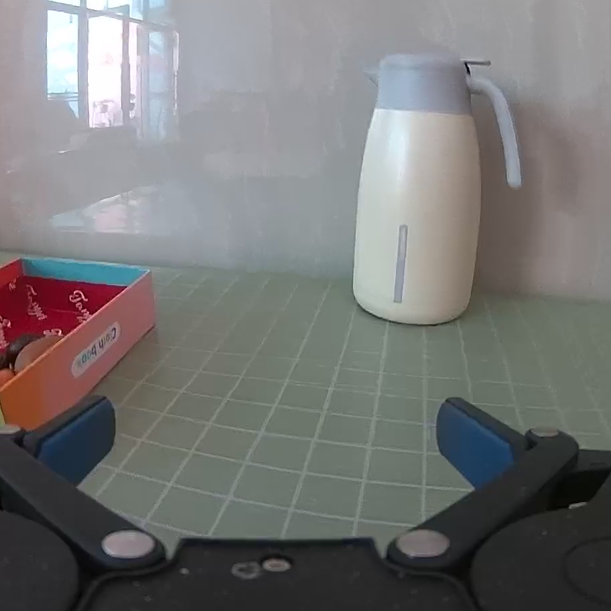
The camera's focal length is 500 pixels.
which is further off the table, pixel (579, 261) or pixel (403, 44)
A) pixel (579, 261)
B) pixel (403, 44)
B
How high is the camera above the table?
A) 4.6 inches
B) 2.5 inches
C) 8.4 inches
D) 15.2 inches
C
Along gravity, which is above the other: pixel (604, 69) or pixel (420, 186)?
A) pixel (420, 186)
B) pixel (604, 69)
B
